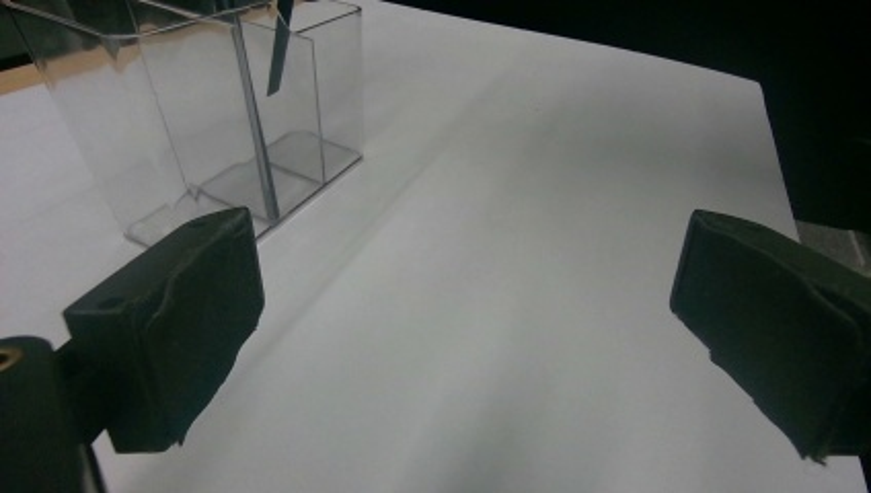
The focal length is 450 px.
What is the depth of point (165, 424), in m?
0.053
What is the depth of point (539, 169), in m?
0.286
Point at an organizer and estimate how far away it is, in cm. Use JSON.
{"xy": [198, 144], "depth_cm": 16.4}
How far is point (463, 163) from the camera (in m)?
0.285
